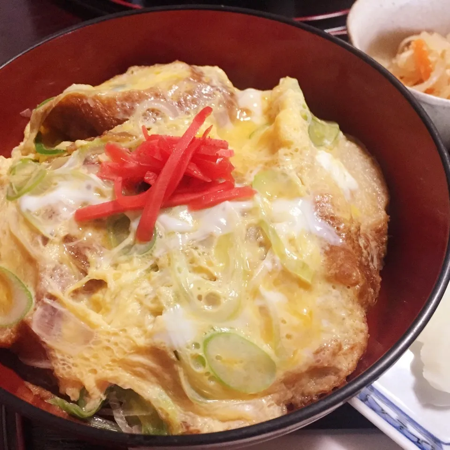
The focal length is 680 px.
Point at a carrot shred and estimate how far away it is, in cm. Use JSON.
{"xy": [422, 58], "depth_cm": 29.7}
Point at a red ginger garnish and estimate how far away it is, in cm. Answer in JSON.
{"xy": [168, 175], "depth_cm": 20.4}
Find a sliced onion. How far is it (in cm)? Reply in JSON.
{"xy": [56, 326], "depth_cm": 19.8}
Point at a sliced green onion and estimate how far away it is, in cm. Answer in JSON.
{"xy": [211, 290], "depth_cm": 19.9}
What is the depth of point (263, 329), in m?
0.20
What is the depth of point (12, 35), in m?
0.33
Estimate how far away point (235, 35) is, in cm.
26.7
